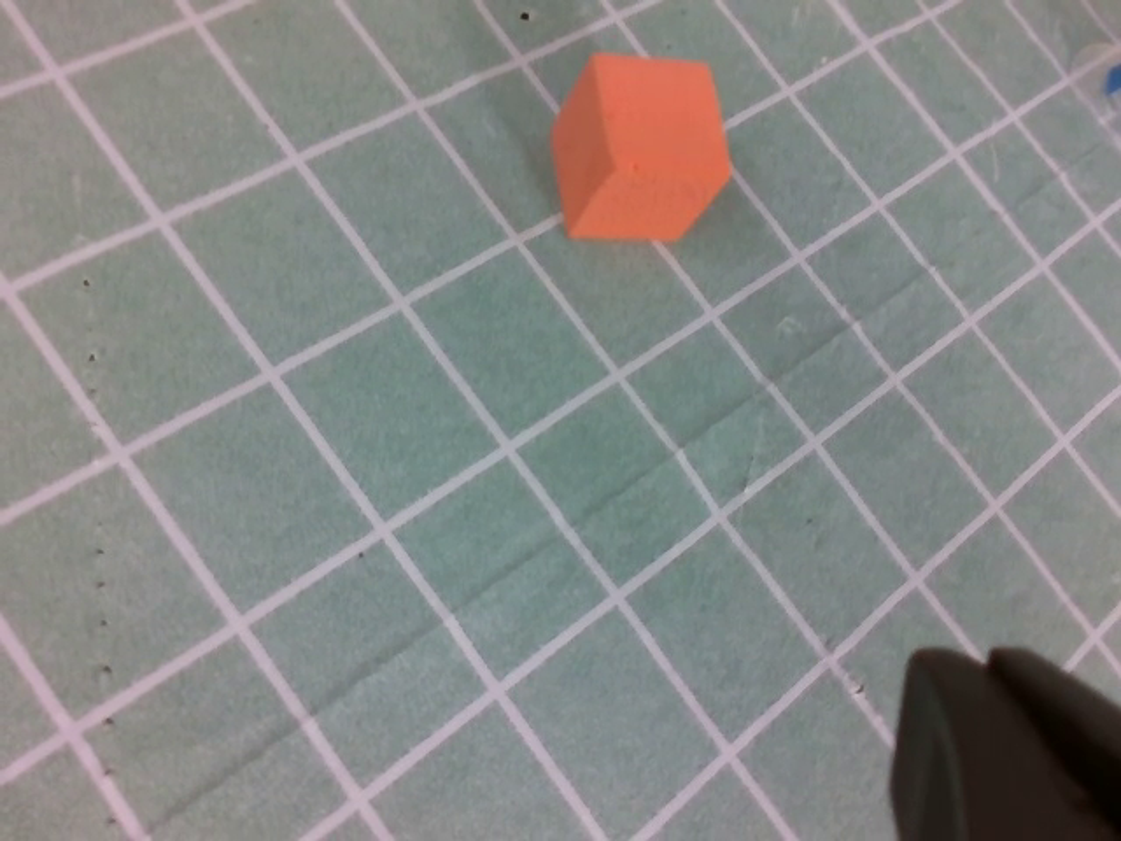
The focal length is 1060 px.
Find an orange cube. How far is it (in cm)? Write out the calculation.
Pixel: (638, 151)
Opposite edges: (637, 239), (647, 57)
Size in the image = √((647 − 637)² + (239 − 57)²) = 182 px
True size ≈ 5.1 cm
Depth = focal length × true size / size in the image = 1060 × 5.1 / 182 = 29.7 cm
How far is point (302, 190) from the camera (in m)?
0.288
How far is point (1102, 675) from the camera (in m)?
0.325
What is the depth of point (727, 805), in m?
0.272
